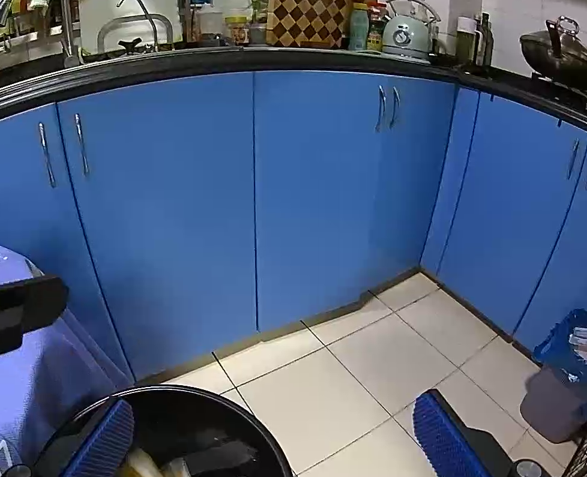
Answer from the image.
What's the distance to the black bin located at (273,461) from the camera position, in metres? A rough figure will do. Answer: 0.25 m
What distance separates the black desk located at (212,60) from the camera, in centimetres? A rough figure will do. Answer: 62 cm
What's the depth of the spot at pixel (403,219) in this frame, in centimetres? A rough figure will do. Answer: 117 cm
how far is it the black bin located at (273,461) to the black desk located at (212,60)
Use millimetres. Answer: 639 mm
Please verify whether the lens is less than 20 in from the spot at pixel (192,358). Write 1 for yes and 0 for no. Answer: 0
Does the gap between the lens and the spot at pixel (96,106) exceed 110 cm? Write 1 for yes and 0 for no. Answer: 0
